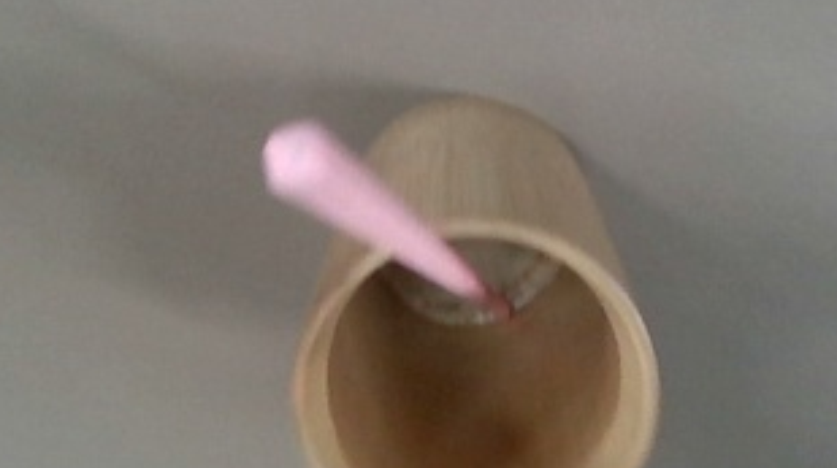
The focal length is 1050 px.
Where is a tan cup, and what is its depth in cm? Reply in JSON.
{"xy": [472, 442], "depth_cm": 27.9}
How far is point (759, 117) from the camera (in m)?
0.338
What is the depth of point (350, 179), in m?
0.142
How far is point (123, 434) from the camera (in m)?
0.380
